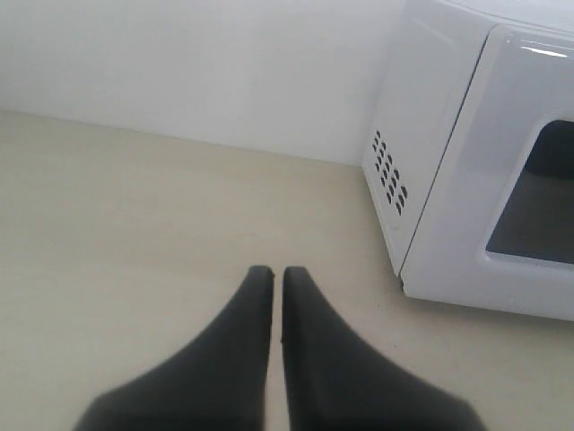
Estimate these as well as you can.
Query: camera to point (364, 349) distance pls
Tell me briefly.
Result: The camera is separated from point (364, 349) by 7.7 cm.
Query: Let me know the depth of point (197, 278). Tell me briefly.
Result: The depth of point (197, 278) is 41.1 cm.
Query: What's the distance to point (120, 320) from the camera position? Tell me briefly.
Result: The image puts point (120, 320) at a depth of 35.6 cm.
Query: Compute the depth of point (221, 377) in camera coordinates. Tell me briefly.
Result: Point (221, 377) is at a depth of 6.3 cm.
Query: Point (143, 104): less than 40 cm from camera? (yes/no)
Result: No.
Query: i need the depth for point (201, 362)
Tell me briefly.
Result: Measured from the camera, point (201, 362) is 6.9 cm away.
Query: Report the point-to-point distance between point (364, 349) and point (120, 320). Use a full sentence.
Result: A string stretched from point (364, 349) to point (120, 320) would measure 32.3 cm.
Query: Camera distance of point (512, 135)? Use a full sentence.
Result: Relative to the camera, point (512, 135) sits at a depth of 33.0 cm.
